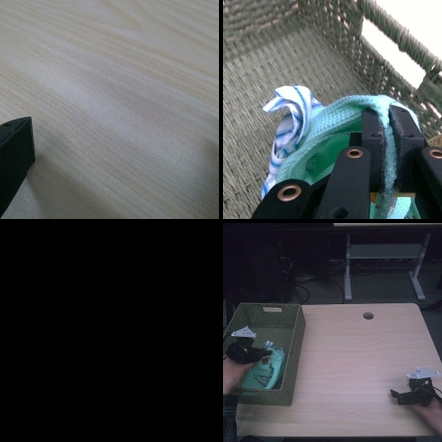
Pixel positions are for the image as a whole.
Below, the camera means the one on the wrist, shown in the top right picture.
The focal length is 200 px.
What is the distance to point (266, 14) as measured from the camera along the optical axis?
0.952ft

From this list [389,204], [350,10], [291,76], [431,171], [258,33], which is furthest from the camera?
[258,33]

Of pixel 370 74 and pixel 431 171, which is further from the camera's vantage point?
pixel 370 74

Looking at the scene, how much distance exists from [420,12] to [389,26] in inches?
8.79

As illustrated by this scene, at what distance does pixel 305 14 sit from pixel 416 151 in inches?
11.30

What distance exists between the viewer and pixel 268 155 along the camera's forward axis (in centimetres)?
22.2

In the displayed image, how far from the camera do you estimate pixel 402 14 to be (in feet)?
1.021

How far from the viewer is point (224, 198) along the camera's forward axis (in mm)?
207

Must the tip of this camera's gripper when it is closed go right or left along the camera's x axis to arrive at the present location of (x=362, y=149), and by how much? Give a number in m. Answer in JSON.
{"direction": "left", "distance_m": 0.018}

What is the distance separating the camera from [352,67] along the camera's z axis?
0.260 metres

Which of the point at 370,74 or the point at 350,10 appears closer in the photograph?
the point at 350,10

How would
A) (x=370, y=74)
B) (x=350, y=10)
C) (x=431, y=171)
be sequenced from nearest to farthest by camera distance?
(x=431, y=171)
(x=350, y=10)
(x=370, y=74)

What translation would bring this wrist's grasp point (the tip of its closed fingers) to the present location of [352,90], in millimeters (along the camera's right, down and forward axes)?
(-4, -30, 141)

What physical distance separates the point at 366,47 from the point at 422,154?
154 millimetres

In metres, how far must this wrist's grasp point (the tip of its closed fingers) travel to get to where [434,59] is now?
0.058

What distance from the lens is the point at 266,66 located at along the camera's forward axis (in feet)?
0.899

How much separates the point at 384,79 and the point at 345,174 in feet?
0.522

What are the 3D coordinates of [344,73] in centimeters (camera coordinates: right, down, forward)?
(1.7, -4.8, 26.2)

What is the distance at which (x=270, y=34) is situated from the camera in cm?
29.9

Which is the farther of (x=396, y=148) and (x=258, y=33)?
(x=258, y=33)

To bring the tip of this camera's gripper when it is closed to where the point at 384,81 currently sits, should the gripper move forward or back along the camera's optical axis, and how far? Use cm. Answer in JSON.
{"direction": "forward", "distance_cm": 9.9}

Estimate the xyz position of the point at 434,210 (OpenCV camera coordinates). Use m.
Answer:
(0.032, 0.032, 0.057)

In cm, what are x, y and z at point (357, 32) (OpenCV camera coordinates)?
(2.5, -7.8, 19.7)

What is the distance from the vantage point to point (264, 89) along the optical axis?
25.8cm

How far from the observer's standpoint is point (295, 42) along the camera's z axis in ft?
0.950

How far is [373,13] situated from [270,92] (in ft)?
0.522

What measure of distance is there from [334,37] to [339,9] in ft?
0.192
